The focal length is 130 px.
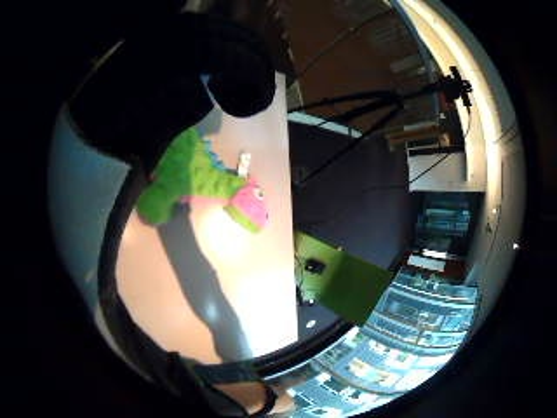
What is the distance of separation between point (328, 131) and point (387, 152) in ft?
6.317

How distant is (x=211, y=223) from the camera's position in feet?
0.596

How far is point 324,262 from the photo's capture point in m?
0.730

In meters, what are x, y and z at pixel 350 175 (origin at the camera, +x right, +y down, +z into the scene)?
(0.866, -0.333, 1.546)

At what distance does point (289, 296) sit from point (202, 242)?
0.753ft

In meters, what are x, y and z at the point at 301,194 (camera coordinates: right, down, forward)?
(0.178, -0.064, 1.212)

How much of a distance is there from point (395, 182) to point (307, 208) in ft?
8.778

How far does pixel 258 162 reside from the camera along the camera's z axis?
0.684 feet

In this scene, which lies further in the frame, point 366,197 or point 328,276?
point 366,197

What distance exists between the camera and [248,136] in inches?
7.67

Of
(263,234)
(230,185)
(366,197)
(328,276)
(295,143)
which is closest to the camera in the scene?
(230,185)

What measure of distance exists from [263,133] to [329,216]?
1.333 metres

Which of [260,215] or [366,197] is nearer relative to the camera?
[260,215]

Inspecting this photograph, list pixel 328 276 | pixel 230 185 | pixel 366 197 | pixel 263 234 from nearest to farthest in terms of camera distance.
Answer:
pixel 230 185 → pixel 263 234 → pixel 328 276 → pixel 366 197

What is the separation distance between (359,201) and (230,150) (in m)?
1.859

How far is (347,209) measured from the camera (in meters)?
1.528

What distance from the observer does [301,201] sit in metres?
1.216

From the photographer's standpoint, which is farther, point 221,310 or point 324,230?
point 324,230

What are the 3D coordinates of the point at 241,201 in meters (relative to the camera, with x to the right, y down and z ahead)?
(-0.053, 0.000, 0.163)

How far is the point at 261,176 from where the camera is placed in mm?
213

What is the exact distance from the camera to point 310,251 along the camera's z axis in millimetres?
666

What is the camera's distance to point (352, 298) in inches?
23.88

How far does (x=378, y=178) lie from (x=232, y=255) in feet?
8.200
